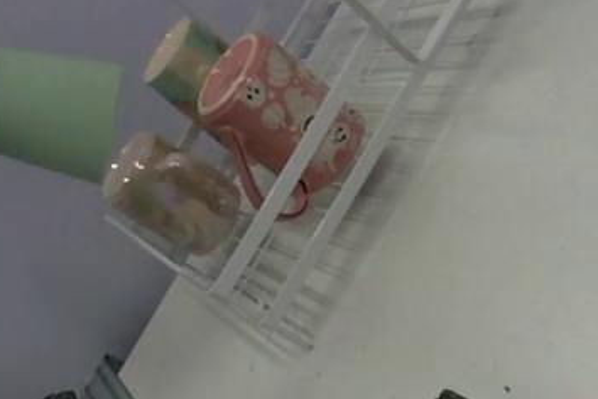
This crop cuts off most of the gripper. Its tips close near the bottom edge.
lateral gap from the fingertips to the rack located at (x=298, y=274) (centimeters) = right by 3
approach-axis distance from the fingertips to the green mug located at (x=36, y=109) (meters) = 0.29
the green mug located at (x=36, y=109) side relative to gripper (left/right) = left
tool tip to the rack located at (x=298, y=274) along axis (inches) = 11
